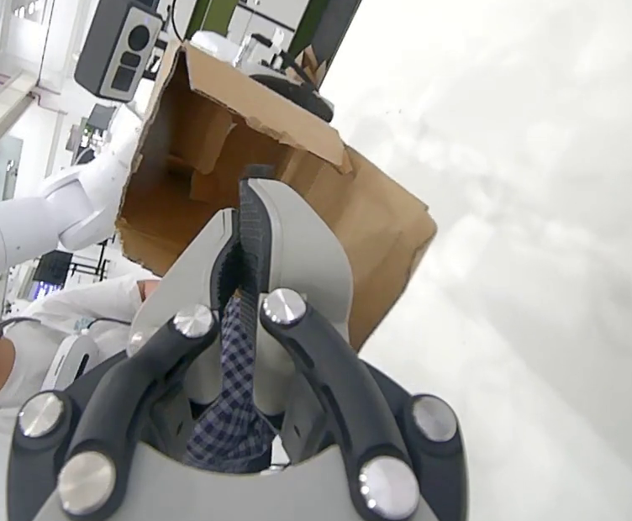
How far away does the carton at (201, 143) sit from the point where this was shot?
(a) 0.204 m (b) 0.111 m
a
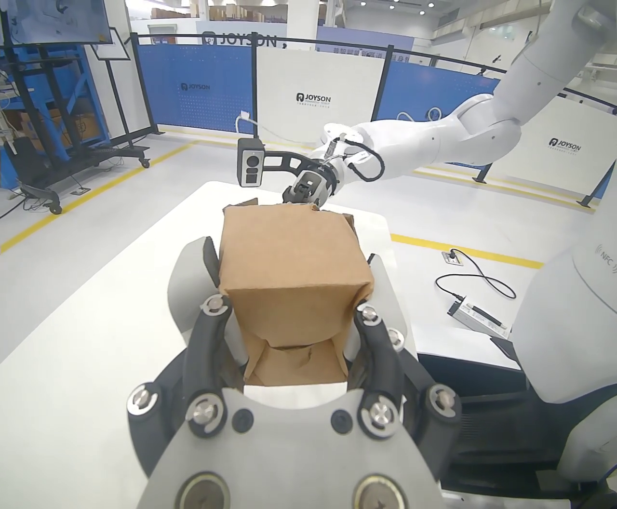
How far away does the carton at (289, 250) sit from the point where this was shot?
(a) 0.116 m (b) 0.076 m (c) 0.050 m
a
